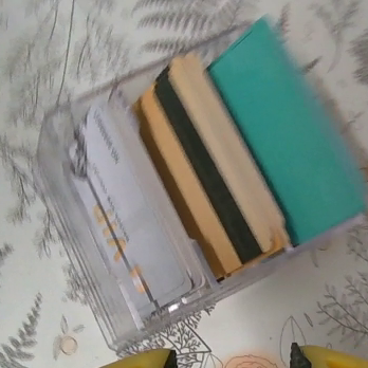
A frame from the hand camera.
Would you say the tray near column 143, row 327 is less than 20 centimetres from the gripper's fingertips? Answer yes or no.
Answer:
yes
